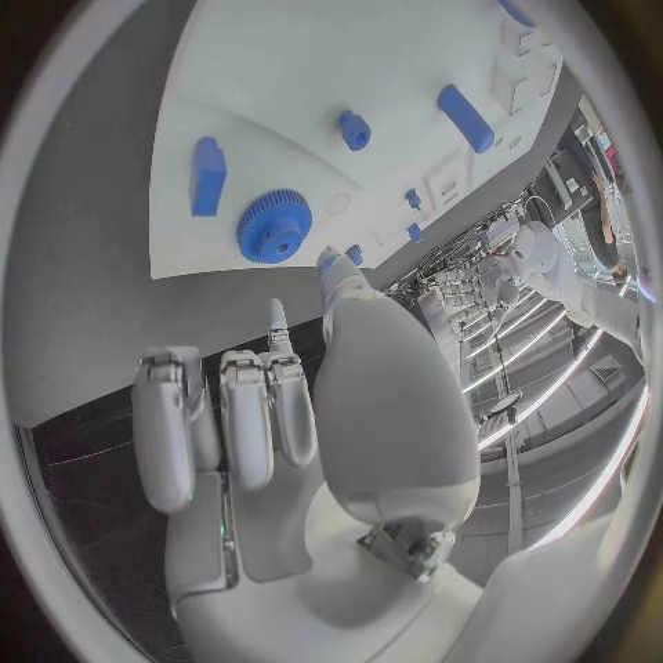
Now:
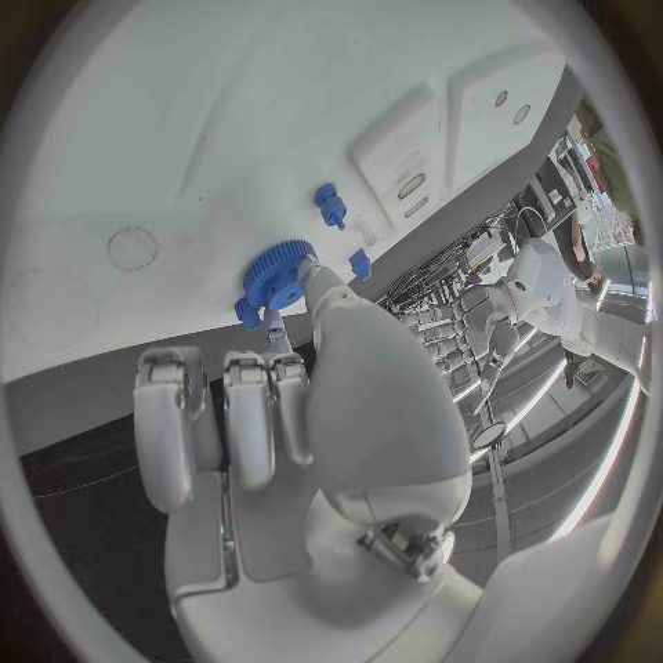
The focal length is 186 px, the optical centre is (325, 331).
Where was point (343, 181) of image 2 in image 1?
[419, 187]
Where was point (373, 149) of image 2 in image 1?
[436, 175]
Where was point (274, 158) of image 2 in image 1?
[401, 176]
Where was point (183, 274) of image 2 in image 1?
[343, 220]
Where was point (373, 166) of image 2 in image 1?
[434, 181]
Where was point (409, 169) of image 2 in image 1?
[449, 181]
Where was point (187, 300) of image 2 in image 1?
[332, 237]
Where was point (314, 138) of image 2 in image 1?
[415, 170]
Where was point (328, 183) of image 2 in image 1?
[412, 188]
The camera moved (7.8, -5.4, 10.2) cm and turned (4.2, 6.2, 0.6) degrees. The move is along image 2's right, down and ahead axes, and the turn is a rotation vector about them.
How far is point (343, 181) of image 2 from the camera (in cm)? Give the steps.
Same point in image 1: (419, 187)
Lens distortion: too large to triangulate
Estimated depth ≈ 9.4 cm
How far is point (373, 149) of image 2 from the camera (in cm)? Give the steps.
Same point in image 1: (436, 175)
Lens distortion: too large to triangulate
Estimated depth ≈ 7.3 cm
